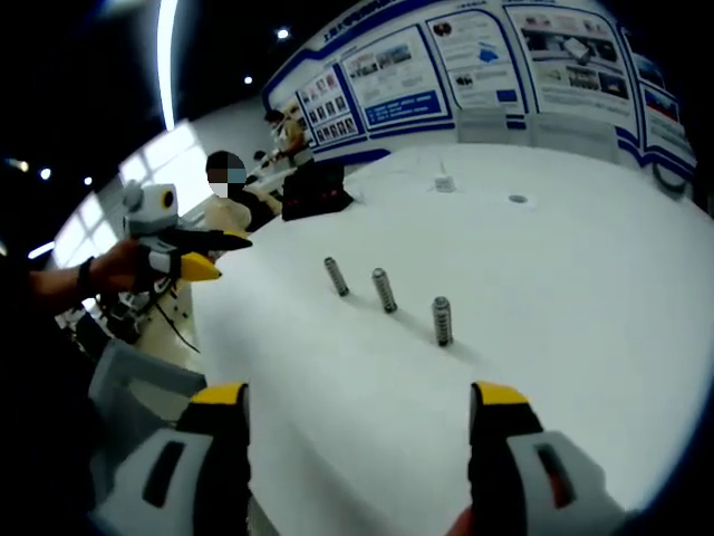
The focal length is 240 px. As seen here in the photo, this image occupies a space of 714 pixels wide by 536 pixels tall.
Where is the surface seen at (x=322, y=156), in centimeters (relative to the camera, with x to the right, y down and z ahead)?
(-62.1, -196.3, 346.4)

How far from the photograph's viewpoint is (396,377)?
0.658 ft

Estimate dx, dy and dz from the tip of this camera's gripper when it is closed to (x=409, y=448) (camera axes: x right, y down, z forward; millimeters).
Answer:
(34, 72, 19)

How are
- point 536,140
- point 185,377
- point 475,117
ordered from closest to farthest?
point 185,377 < point 536,140 < point 475,117

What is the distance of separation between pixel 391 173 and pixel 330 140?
292.1cm

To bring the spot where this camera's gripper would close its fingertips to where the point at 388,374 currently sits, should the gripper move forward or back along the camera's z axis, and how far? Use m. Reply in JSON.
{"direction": "forward", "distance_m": 0.080}

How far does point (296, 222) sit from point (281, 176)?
156.9 centimetres

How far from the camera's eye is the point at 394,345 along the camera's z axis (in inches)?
9.08

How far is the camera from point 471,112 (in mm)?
1396

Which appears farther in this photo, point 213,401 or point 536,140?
point 536,140

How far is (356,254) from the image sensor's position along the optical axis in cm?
39.3

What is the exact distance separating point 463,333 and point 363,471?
0.520 feet

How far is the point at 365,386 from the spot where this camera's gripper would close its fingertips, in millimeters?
88

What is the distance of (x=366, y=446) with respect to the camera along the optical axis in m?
0.16

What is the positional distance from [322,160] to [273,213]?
9.321 ft

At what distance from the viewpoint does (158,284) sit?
5.780 feet

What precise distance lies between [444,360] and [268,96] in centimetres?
494.6

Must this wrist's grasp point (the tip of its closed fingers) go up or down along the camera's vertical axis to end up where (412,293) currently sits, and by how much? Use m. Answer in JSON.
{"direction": "up", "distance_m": 0.042}

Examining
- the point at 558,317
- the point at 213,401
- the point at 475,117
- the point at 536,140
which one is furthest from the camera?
the point at 475,117

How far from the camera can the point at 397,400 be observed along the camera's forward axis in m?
0.18

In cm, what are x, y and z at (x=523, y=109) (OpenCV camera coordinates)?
(130.9, -133.7, 116.9)

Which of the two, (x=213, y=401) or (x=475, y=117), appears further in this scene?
(x=475, y=117)

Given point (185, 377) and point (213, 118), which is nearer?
point (185, 377)

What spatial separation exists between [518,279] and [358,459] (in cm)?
25.3

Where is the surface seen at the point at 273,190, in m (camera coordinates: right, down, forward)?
(-0.793, -0.786, 1.937)

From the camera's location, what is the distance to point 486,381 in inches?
6.51

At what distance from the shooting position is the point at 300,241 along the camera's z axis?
0.52m
